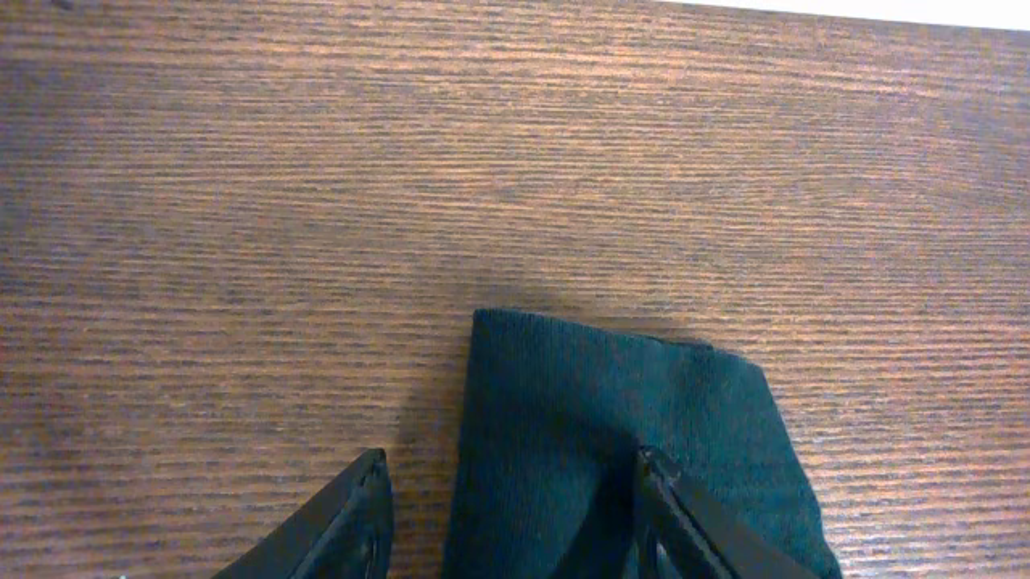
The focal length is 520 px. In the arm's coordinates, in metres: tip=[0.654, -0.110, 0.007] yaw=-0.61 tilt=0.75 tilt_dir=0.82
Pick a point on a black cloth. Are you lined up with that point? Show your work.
Black cloth: at (612, 451)
Where the gripper would land if lowered vertically: (508, 474)
Error right in the picture ≈ 0.020 m
Error up in the picture ≈ 0.005 m
Picture right, in the arm's axes = (cos(yaw), sin(yaw)) = (cos(-0.61), sin(-0.61)) = (0.820, -0.573)
Picture up, in the arm's axes = (-sin(yaw), cos(yaw)) = (0.573, 0.820)
Move = error right · picture right + error up · picture up = 0.020 · (0.820, -0.573) + 0.005 · (0.573, 0.820) = (0.019, -0.007) m
Goal = tip + move = (0.654, -0.110) + (0.019, -0.007) = (0.673, -0.117) m
Distance to move = √(0.019² + (-0.007)²) = 0.02025 m
Lined up (within 0.02 m)? 0.02025 ≥ 0.02, so no
